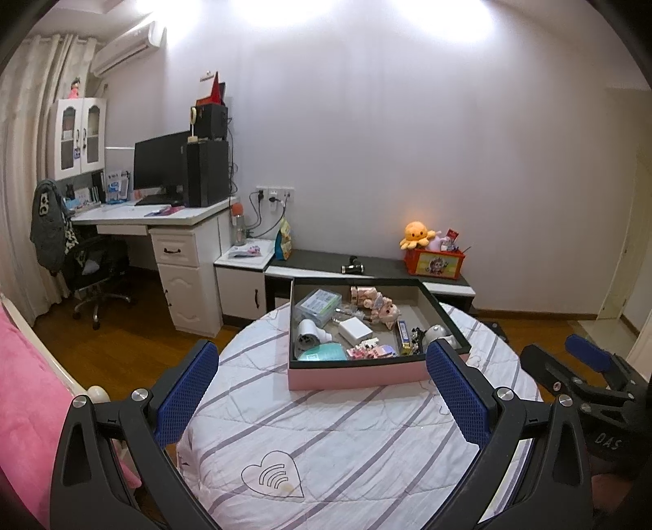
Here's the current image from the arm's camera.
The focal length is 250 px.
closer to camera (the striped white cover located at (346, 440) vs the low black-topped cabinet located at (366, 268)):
striped white cover
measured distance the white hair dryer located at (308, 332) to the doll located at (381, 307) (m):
0.17
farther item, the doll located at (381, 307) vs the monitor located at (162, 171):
monitor
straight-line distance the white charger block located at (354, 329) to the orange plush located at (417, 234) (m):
1.07
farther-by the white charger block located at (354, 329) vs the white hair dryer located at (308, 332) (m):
0.06
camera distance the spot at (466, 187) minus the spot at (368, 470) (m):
1.12
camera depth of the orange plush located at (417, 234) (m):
1.33
